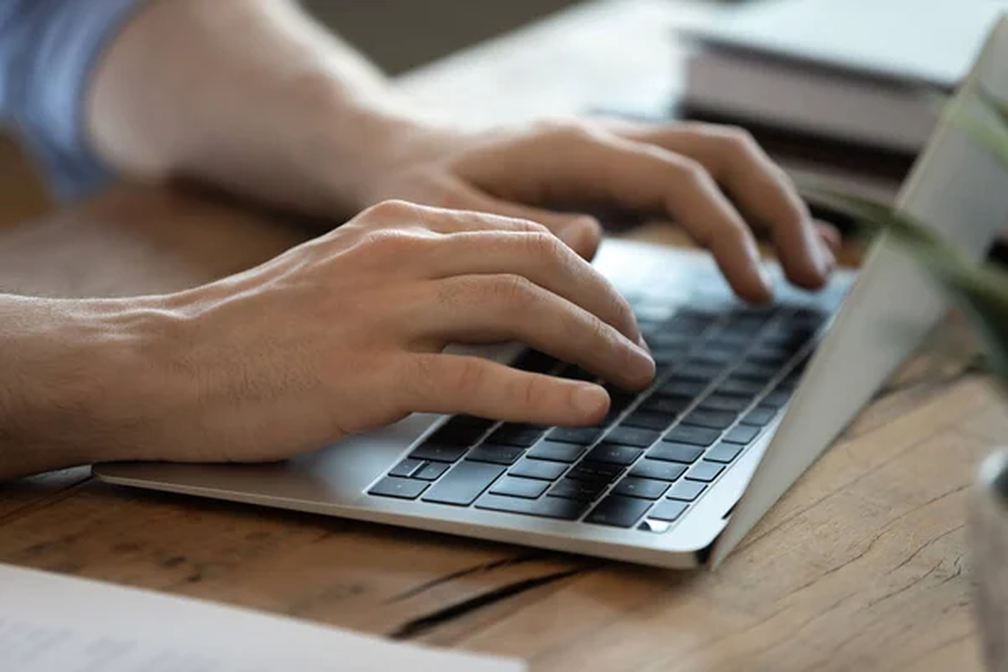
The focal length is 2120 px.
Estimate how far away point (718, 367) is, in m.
0.837
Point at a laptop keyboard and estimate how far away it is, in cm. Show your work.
Position in the image: (634, 432)
Edge pixels: (368, 493), (825, 321)
Apparent span = √((825 - 368)² + (493 - 321)²) = 488 px
Actual span ≈ 17.6 cm
Depth = focal length × actual span / apparent span = 2120 × 17.6 / 488 = 76.5 cm
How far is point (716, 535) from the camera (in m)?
0.700
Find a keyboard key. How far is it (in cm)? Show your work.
Position in the image: (535, 506)
Edge pixels: (476, 503), (587, 509)
Apparent span = √((587 - 476)² + (509 - 503)²) = 111 px
Actual span ≈ 3.8 cm
Depth = focal length × actual span / apparent span = 2120 × 3.8 / 111 = 72.6 cm
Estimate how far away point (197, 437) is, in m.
0.757
